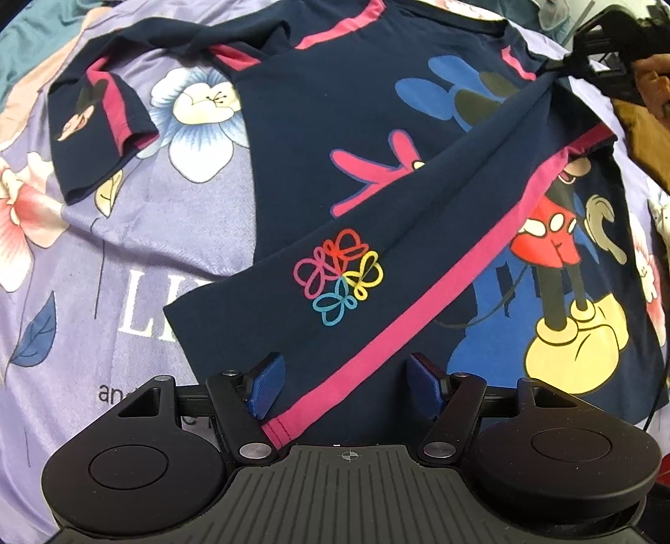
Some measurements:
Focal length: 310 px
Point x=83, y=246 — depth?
Close to 5.9 inches.
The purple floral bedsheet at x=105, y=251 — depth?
Close to 6.1 inches.
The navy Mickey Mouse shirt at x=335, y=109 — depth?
Close to 8.1 inches.
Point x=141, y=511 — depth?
Close to 1.4 inches.
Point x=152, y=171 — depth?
Close to 6.8 inches.
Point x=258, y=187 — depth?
Close to 7.2 inches.
